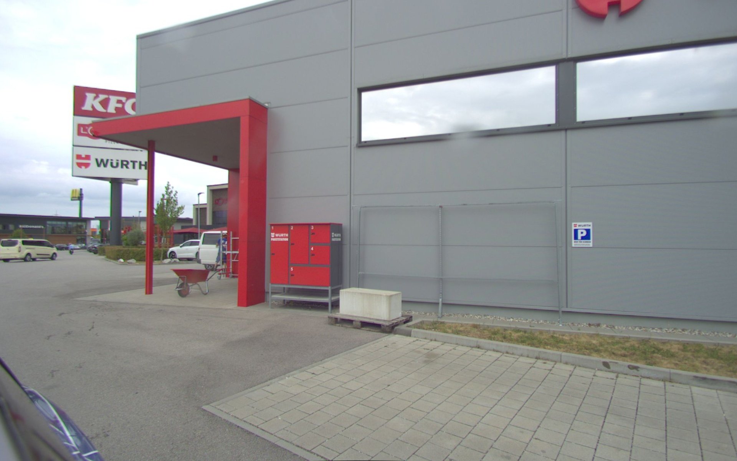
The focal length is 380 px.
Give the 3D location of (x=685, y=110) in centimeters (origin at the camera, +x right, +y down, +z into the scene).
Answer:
(501, -180, 595)

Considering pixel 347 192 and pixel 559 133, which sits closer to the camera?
pixel 559 133

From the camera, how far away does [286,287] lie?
300 inches

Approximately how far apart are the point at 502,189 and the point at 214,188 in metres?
54.0

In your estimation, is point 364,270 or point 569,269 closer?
point 569,269

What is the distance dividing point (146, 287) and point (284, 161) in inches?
280

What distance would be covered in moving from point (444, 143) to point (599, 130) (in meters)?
2.52

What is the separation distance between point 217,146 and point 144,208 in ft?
8.24

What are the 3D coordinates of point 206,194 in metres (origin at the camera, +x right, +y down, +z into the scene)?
(-22.82, -4.89, 55.80)

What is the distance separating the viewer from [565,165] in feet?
21.3

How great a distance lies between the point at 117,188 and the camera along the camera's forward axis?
47.6 m

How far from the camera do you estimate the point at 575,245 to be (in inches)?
252

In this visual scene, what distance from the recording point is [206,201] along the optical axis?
55841 millimetres

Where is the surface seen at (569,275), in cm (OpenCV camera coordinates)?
(346, 75, 641)

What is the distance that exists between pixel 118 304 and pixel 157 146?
4448mm

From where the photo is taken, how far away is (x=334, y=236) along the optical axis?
24.8 ft

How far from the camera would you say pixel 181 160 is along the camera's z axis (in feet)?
40.9

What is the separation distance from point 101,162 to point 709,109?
54752 mm

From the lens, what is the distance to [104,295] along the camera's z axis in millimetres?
10267

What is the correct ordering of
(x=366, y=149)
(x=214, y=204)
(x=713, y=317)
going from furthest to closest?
(x=214, y=204), (x=366, y=149), (x=713, y=317)

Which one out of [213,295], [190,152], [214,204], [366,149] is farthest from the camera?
[214,204]

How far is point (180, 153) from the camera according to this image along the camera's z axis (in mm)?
11673

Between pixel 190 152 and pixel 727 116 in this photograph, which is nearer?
pixel 727 116
